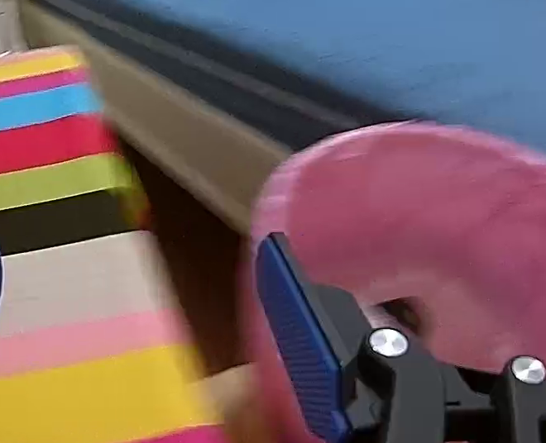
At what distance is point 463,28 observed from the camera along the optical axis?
100.9cm

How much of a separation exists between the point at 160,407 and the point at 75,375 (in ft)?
0.13

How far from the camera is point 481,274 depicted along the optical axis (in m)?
0.38

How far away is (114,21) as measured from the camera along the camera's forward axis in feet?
4.03

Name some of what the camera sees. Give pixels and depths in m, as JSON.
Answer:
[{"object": "pink-lined bin", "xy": [505, 236], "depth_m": 0.356}]

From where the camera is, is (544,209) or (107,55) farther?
(107,55)

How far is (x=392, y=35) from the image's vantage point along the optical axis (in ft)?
3.09

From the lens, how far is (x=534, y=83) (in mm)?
807

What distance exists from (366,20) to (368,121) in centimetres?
37.1

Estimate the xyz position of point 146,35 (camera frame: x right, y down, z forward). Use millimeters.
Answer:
(-293, -441, 1132)

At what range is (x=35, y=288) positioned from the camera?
0.791ft

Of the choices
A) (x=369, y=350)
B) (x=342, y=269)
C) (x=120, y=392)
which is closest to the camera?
(x=369, y=350)

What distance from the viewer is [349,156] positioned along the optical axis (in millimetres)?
337

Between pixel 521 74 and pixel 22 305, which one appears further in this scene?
pixel 521 74

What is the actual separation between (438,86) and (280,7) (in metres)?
0.46

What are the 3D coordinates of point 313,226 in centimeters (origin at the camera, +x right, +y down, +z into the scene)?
(2.7, 0.3, 33.6)

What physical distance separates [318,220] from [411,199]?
81mm

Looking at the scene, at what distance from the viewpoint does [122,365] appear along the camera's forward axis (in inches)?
8.46
